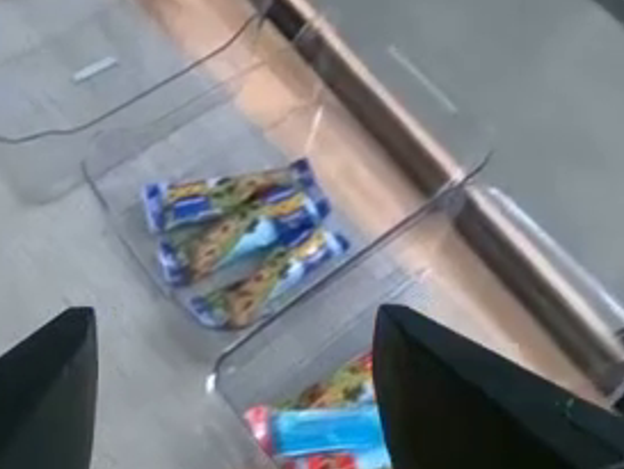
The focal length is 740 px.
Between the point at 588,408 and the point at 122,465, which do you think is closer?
the point at 588,408

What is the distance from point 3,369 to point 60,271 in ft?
1.623

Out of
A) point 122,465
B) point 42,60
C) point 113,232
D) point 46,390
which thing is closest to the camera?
point 46,390

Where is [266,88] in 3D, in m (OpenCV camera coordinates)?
(-0.043, -0.130, 0.663)

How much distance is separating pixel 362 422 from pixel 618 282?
1.351 m

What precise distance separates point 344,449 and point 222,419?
91 millimetres

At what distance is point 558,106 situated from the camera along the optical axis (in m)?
1.915

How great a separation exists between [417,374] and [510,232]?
516 millimetres

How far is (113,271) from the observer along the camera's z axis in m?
0.556

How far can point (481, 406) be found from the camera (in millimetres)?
80

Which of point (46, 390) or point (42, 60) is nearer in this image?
point (46, 390)

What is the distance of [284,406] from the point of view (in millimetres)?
520

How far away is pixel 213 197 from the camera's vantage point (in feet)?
1.908

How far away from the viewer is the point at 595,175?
1.832 m

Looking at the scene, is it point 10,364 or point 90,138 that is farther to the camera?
point 90,138

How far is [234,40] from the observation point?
68.2 cm

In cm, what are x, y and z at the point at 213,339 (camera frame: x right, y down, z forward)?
(-7.4, 7.7, 54.4)

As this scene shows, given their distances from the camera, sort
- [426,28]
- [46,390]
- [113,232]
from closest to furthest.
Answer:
1. [46,390]
2. [113,232]
3. [426,28]

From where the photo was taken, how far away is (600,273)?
67.31 inches

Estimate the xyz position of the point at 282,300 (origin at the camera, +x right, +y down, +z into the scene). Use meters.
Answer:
(-0.025, 0.049, 0.566)

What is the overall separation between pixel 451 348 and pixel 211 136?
554 mm

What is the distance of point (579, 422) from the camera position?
76mm

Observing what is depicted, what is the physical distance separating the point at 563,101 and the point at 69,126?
1.554 m
